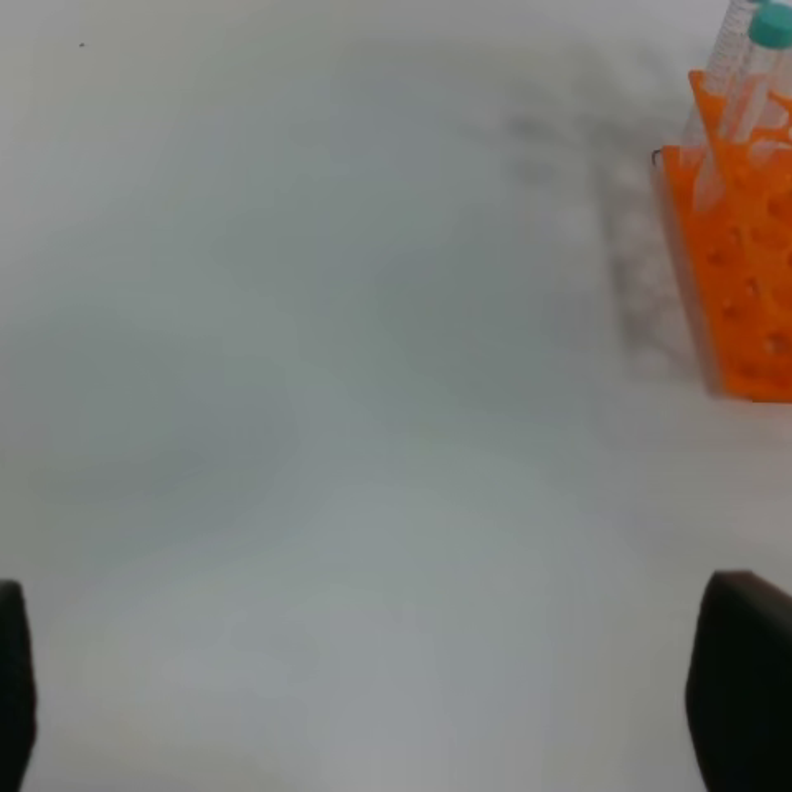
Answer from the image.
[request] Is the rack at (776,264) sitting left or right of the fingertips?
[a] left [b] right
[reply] b
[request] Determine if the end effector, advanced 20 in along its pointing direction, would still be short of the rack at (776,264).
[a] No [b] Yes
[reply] a
